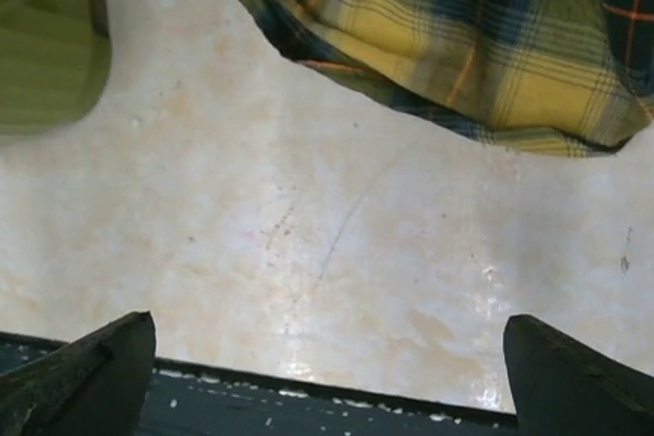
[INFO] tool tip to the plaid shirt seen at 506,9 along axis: 19.4 cm
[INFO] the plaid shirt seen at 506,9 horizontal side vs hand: right
